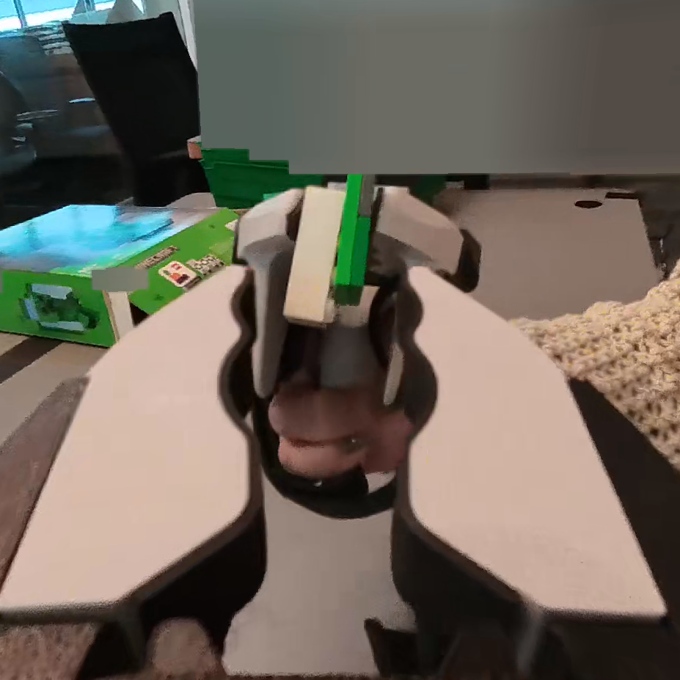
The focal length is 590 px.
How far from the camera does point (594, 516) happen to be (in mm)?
74

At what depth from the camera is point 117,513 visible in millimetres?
72

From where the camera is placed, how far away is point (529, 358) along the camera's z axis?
0.099 metres

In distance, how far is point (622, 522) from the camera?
7.3cm

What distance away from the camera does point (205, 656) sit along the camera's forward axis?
0.192 feet

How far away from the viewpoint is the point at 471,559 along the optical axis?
0.226 feet

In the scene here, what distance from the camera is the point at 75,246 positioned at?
0.625 m
